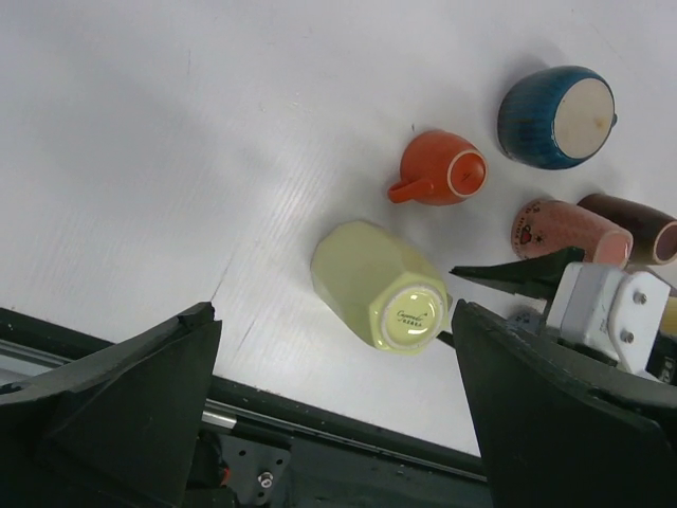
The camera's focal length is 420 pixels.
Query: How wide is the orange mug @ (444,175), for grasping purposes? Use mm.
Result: Around 71 millimetres.
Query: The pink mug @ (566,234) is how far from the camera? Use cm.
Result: Around 36.7 centimetres.
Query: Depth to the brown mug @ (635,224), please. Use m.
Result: Around 0.384 metres.
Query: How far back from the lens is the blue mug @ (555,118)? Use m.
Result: Around 0.324 metres.
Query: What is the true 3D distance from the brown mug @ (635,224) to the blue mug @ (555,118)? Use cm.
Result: Around 14.5 centimetres.
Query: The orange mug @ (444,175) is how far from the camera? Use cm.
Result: Around 31.9 centimetres.
